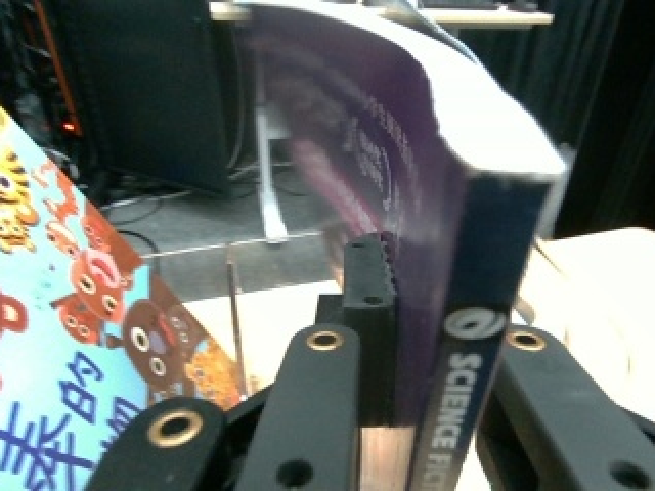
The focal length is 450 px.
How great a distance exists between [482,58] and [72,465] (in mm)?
2212

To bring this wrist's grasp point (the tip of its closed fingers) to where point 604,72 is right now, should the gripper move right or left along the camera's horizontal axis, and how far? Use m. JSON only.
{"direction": "right", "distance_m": 0.732}

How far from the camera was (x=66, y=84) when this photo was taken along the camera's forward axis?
159.2 cm

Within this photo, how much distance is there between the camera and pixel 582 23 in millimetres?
2041

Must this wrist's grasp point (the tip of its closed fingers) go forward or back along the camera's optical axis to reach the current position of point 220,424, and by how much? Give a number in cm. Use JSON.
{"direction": "back", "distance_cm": 5.3}

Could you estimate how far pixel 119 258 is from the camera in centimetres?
22.6

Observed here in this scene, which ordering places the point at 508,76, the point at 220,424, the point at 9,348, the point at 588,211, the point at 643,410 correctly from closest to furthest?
the point at 220,424, the point at 9,348, the point at 643,410, the point at 588,211, the point at 508,76

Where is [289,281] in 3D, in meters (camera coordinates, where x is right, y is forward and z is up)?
(-0.023, 0.283, -0.023)

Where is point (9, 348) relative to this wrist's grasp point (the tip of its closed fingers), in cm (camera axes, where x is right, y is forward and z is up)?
(-11.5, 3.0, -2.4)

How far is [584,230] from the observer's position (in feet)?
4.663

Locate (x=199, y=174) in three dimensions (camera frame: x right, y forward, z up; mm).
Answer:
(-456, 1629, 254)

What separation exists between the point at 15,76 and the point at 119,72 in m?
0.308

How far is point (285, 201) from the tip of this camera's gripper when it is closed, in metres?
1.766

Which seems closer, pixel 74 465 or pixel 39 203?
pixel 74 465

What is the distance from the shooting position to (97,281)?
0.660 feet

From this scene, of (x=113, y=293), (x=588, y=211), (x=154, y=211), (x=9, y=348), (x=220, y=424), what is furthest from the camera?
(x=154, y=211)

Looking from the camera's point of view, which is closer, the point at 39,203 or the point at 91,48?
the point at 39,203

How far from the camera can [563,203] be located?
138.2 centimetres

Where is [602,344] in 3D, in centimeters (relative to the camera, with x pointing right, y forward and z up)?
(23.8, 36.6, -8.6)

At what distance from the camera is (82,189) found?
63.87 inches

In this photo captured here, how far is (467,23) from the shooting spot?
1.282 m

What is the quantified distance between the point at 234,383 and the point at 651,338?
35.4cm

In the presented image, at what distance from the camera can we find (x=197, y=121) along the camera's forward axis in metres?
1.490

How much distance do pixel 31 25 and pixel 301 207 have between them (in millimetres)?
1067

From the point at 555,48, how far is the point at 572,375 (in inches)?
97.39

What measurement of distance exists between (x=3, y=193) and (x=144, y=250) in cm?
148.9

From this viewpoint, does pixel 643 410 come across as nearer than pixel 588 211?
Yes
